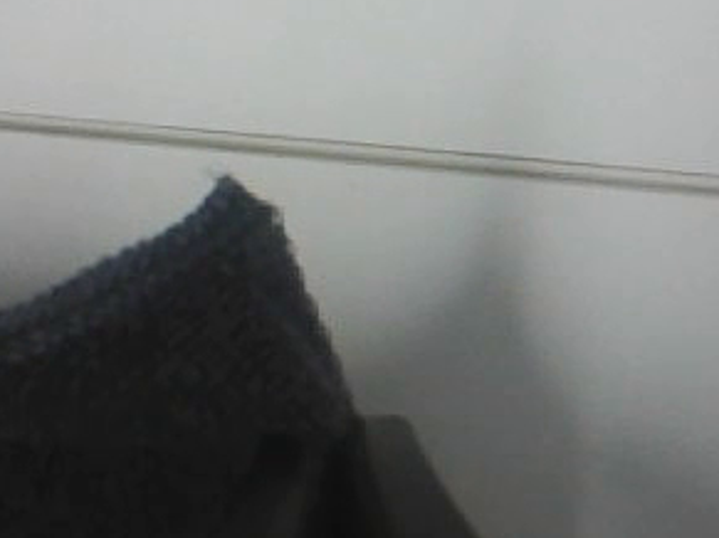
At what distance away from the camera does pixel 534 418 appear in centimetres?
18.6

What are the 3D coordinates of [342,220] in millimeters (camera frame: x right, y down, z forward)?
(-3, -8, 202)

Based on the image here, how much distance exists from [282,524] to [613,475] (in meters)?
0.095

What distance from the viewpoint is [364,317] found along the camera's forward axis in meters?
0.196

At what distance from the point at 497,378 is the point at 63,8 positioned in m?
0.108

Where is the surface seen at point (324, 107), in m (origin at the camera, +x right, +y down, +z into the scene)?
(-0.006, -0.028, 0.210)

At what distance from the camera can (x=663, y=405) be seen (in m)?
0.183

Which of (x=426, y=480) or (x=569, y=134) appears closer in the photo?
(x=426, y=480)

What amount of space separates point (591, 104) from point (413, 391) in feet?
0.179

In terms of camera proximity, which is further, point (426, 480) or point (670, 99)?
point (670, 99)

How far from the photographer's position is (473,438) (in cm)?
18.7

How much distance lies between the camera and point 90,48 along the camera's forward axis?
0.734 ft

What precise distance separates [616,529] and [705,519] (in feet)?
0.040

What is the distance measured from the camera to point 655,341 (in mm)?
186

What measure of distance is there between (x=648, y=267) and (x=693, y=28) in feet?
0.135

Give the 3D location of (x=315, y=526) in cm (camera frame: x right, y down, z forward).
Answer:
(-0.4, 2.1, 10.1)

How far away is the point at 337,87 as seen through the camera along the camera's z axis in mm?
211

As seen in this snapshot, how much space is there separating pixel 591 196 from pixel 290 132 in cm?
5.2

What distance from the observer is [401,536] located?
0.095m

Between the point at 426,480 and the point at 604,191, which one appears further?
the point at 604,191

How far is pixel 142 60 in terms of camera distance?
0.221m
